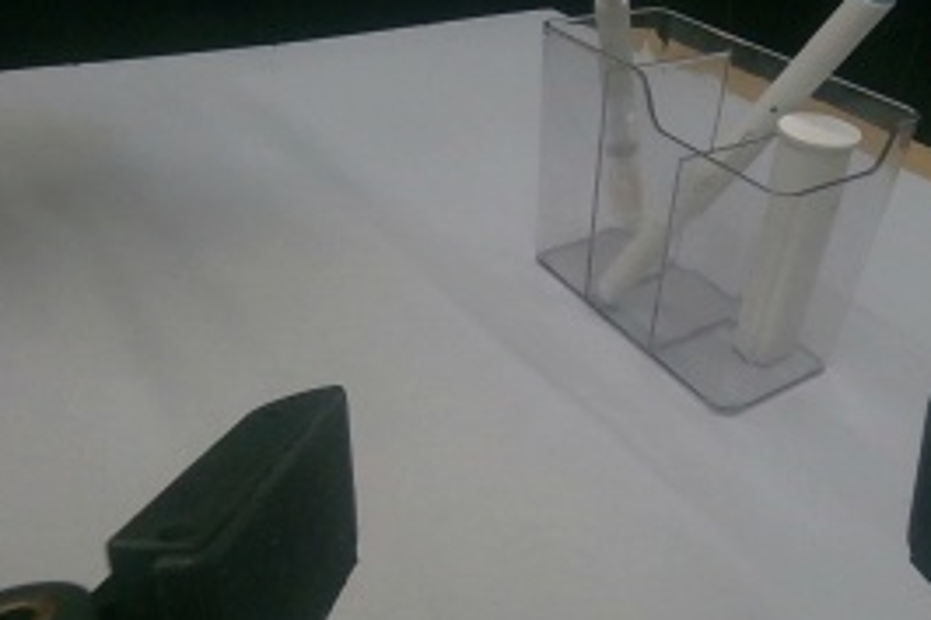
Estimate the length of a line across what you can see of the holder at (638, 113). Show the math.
Real span ≈ 12.9 cm
Opposite edges: (541, 149), (856, 275)
Span in the image = √((856 - 541)² + (275 - 149)²) = 339 px
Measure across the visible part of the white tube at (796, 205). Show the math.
Real span ≈ 8.6 cm
Opposite edges: (752, 358), (823, 116)
Span in the image = √((823 - 752)² + (358 - 116)²) = 252 px
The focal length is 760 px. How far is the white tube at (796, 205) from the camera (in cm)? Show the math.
Distance from the camera = focal length · real span / span in the image = 760 · 8.6 / 252 = 25.9 cm
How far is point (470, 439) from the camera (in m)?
0.25
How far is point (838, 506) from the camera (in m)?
0.24
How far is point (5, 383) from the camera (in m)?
0.26
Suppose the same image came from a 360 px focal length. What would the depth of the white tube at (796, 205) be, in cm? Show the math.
Distance from the camera = focal length · real span / span in the image = 360 · 8.6 / 252 = 12.3 cm
